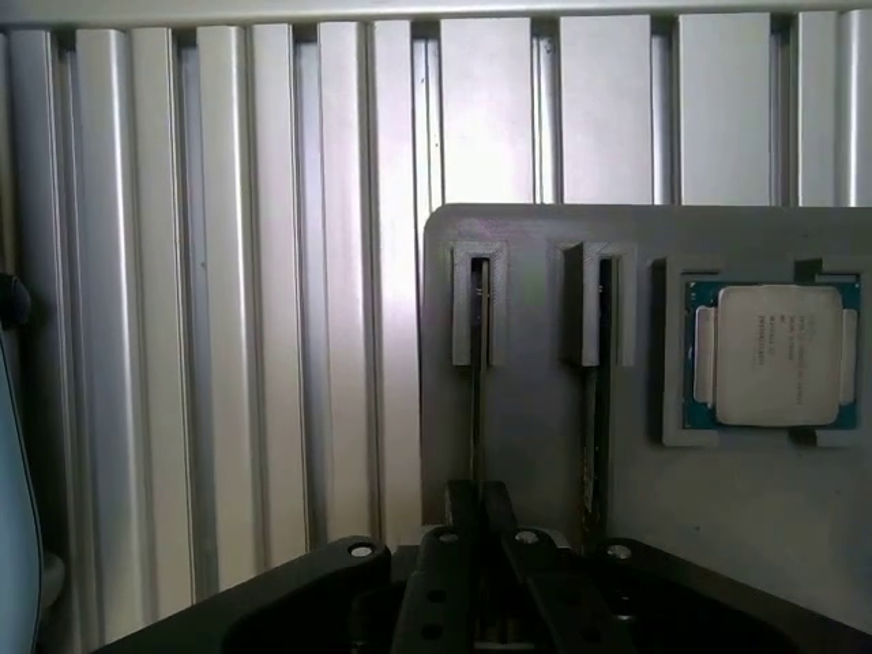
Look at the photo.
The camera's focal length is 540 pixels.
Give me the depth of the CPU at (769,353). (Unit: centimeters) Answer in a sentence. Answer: The distance between the lens and the CPU at (769,353) is 15.7 cm.
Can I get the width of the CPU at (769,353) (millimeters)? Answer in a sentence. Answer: The true width of the CPU at (769,353) is 51 mm.
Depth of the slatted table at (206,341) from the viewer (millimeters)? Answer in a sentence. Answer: The camera sees the slatted table at (206,341) at a depth of 180 mm.
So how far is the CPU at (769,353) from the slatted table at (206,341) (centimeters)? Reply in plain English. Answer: Straight-line distance, the CPU at (769,353) to the slatted table at (206,341): 17.7 cm.
